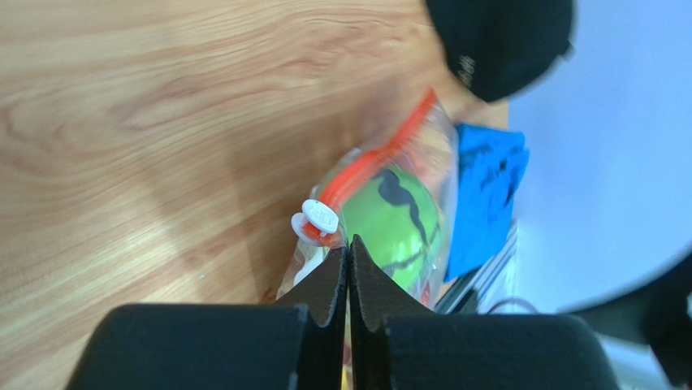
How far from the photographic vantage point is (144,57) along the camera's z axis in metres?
0.186

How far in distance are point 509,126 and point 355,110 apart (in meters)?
0.413

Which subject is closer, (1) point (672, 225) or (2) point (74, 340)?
(2) point (74, 340)

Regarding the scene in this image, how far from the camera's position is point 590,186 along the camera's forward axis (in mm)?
617

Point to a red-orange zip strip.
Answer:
[375, 161]

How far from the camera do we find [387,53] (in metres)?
0.333

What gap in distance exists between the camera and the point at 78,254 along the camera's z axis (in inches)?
7.09

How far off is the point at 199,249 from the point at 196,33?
0.132 metres

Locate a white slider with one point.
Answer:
(319, 216)

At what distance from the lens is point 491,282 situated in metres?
0.683

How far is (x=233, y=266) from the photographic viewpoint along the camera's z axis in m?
0.251

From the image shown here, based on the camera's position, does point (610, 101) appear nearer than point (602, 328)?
No

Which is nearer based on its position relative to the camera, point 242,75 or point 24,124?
point 24,124

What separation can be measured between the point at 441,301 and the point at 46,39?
0.522 metres

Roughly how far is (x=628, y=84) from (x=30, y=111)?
0.669 metres

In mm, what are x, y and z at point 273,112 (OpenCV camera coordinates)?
(-56, -62, 252)

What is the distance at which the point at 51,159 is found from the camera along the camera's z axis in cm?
16.5

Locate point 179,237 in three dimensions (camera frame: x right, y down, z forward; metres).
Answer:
(-0.107, 0.025, 0.218)

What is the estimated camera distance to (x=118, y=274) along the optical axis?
19.6cm
